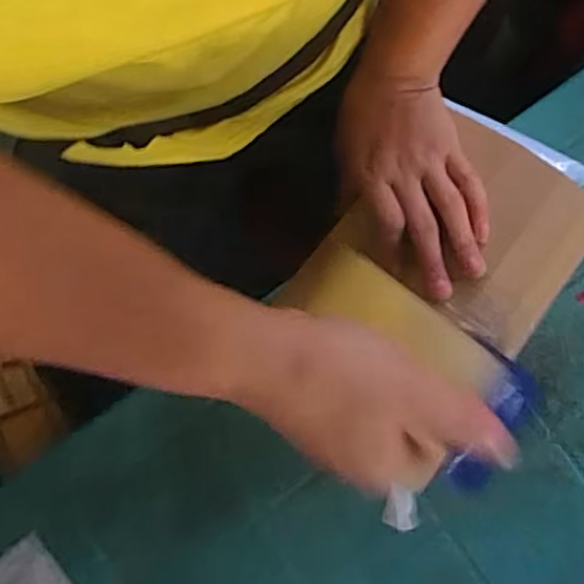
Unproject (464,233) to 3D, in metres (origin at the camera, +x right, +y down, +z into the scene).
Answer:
(0.111, -0.040, 0.423)

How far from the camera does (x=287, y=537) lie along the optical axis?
564 mm

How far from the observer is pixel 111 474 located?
1.906 ft

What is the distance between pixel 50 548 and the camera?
1.923ft

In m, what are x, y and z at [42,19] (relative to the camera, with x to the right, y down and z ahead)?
(-0.072, -0.081, 0.193)

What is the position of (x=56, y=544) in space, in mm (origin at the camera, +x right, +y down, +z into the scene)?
(-171, 177, 587)

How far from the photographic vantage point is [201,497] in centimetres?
56.9

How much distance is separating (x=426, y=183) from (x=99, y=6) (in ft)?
0.885

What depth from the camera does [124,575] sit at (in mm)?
583

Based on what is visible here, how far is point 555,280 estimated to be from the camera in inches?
17.82

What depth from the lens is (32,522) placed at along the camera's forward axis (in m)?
0.585

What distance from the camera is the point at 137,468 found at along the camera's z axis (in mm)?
577

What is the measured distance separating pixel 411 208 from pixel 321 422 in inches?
7.22

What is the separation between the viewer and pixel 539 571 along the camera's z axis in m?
0.558
